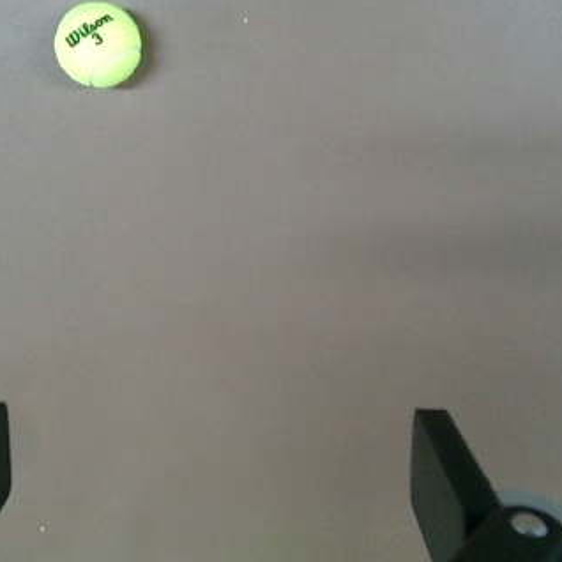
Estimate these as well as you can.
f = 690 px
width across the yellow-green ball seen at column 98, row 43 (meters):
0.066
